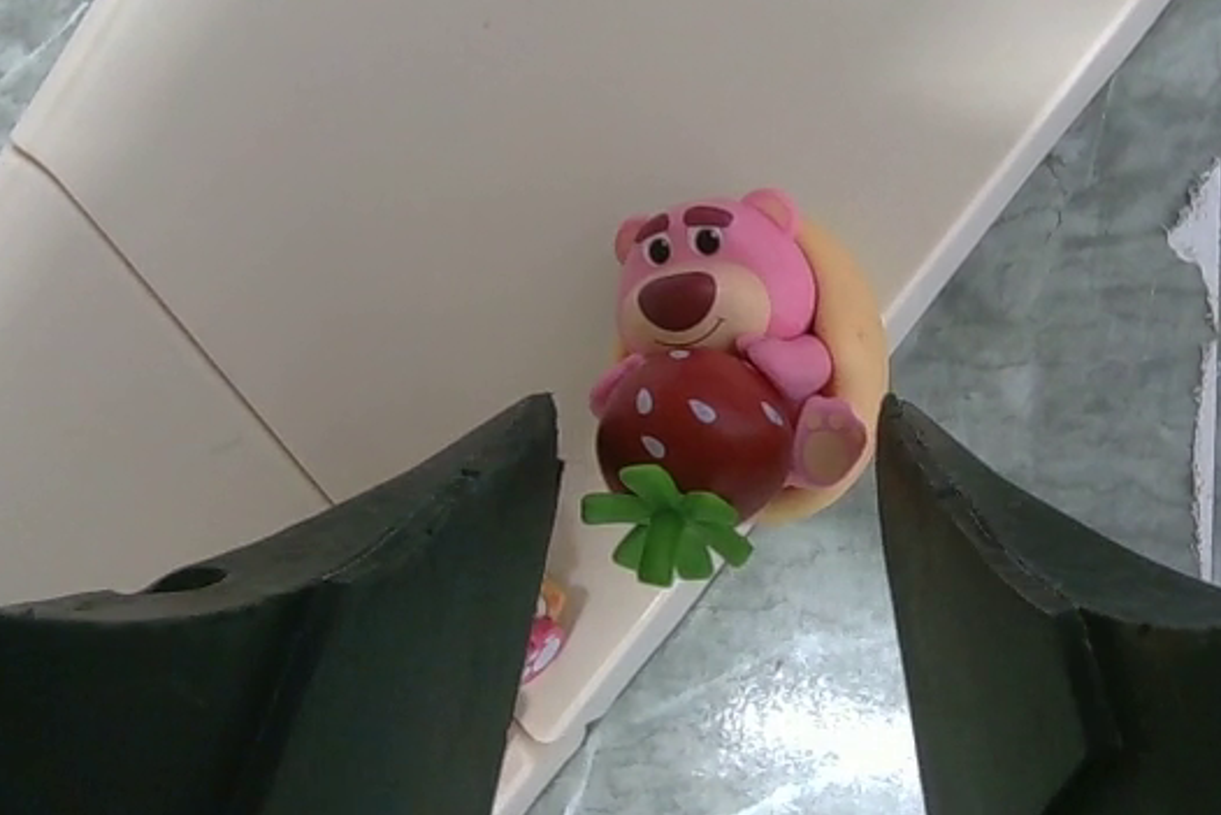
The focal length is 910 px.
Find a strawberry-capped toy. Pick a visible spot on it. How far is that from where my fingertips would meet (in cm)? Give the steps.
Where the fingertips would meet: at (713, 422), depth ≈ 14.9 cm
Strawberry-capped toy: at (737, 405), depth ≈ 13.6 cm
Forward = object depth - fingertip depth = 13.6 - 14.9 = -1.3 cm
Right of the fingertips ≈ 0.4 cm
Down from the fingertips ≈ -0.4 cm
Straight-line distance = √(forward² + right² + down²) = √((-1.3)² + 0.4² + (-0.4)²) = 1.4 cm
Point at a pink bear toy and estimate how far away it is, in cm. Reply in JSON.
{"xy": [716, 272], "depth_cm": 14.6}
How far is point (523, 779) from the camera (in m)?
0.197
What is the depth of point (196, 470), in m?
0.236
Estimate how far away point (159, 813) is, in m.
0.056
